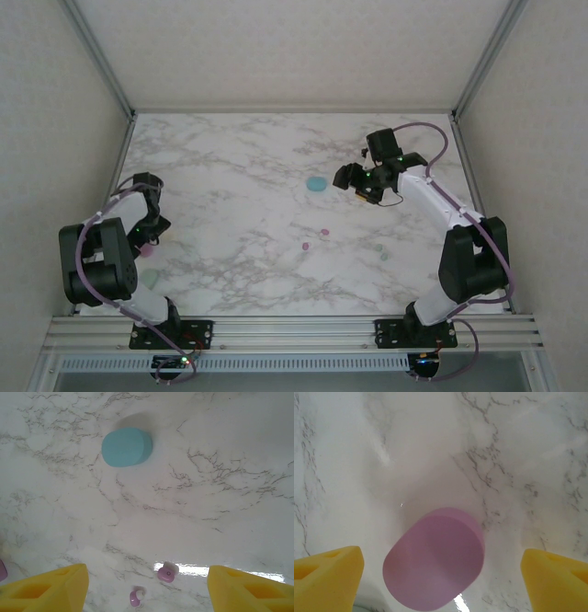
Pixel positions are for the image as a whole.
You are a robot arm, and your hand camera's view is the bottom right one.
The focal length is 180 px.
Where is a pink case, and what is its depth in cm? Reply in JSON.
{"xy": [434, 559], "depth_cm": 8.4}
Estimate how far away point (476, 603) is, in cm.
11.3
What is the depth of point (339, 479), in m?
0.119
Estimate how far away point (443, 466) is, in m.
0.102
